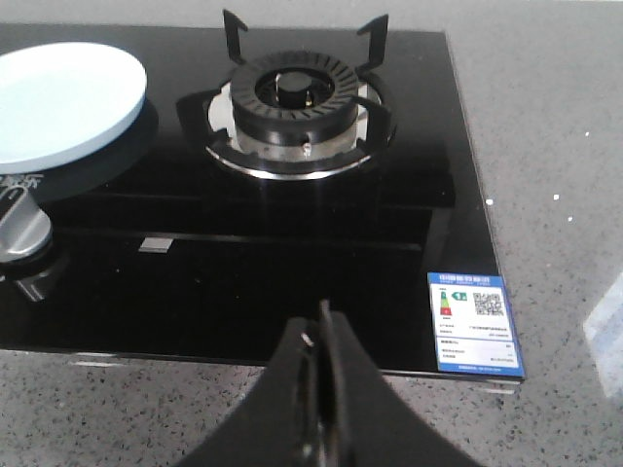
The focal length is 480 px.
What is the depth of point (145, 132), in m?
0.41
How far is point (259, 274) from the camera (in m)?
0.31
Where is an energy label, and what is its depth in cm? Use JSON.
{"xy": [471, 321], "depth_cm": 28.1}
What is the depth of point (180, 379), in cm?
26.8
